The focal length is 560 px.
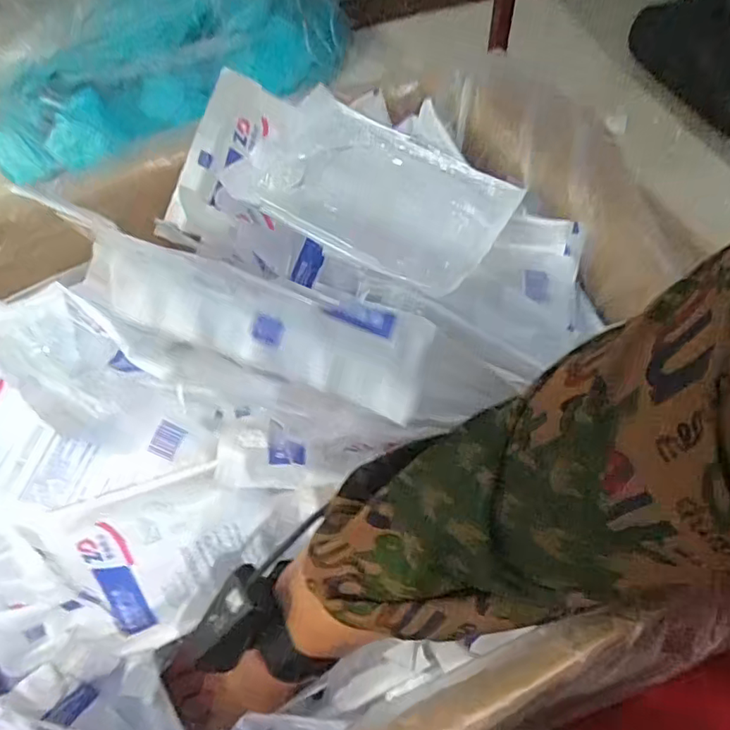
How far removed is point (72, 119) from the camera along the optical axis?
1316mm

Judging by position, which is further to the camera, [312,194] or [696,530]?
[312,194]

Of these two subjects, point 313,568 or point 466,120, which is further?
point 466,120

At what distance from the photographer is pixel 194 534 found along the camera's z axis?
38.6 centimetres

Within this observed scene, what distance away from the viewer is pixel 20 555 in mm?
365

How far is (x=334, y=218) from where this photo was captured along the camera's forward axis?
39.8cm

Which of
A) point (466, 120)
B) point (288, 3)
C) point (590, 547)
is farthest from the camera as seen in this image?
point (288, 3)

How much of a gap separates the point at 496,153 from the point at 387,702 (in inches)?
16.55

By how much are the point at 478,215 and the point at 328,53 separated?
137.7 centimetres

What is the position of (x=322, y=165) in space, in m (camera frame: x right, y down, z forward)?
(-0.032, -0.150, 0.422)

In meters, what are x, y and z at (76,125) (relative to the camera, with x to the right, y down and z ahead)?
(-0.679, -0.563, 1.318)

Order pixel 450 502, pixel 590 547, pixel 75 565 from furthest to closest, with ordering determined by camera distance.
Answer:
1. pixel 75 565
2. pixel 450 502
3. pixel 590 547

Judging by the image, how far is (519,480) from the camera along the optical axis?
22.5cm

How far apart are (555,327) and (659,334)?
0.229 meters

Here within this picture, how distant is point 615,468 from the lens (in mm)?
192

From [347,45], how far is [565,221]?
1.526m

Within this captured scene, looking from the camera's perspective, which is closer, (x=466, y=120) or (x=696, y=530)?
(x=696, y=530)

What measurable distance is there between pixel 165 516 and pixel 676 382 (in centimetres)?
32.0

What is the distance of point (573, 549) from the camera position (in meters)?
0.212

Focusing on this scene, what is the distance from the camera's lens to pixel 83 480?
0.378 meters

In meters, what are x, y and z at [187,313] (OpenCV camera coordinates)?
(-0.068, -0.020, 0.215)

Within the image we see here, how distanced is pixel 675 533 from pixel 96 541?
339mm

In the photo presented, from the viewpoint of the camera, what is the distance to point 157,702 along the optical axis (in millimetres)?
426
